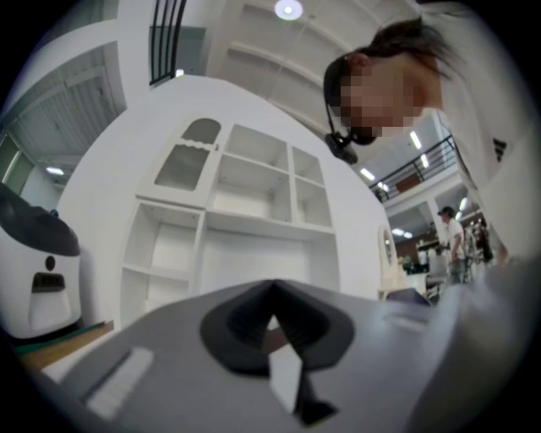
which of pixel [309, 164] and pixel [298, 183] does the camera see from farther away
Pixel [309, 164]
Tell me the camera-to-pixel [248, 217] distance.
Roughly 51.0 centimeters
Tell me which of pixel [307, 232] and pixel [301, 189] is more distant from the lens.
Pixel [301, 189]
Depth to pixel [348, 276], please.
Roughly 92.6 centimeters
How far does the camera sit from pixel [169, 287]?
Roughly 46.9 centimeters
